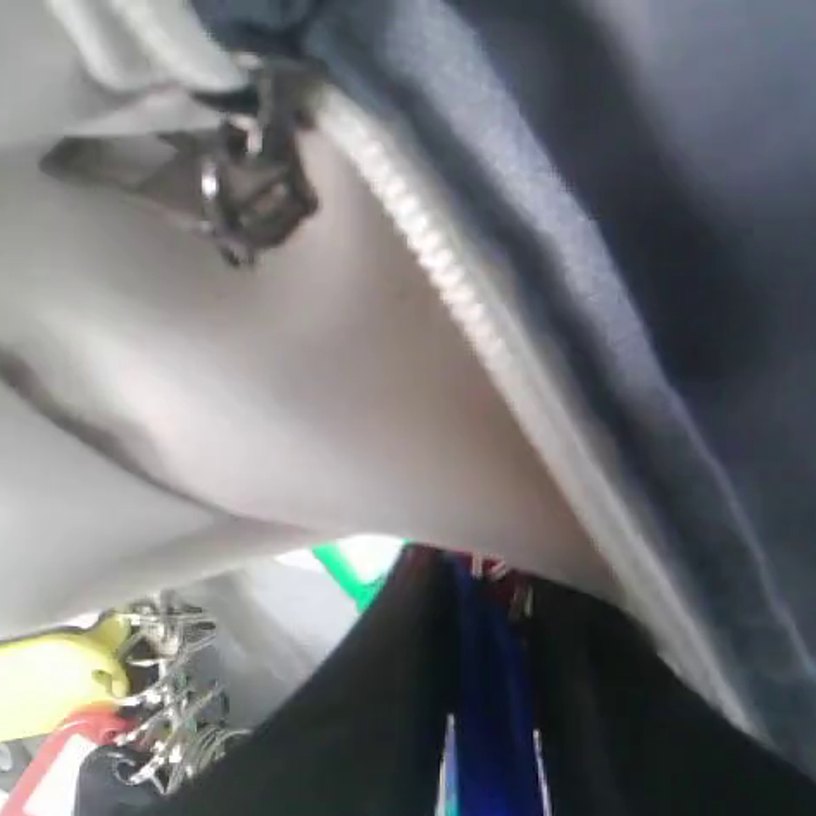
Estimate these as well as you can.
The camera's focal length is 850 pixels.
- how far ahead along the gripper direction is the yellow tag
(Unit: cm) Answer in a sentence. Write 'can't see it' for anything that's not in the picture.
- Measured along the approach axis, the fingertips are short of the yellow tag by 4.6 cm.
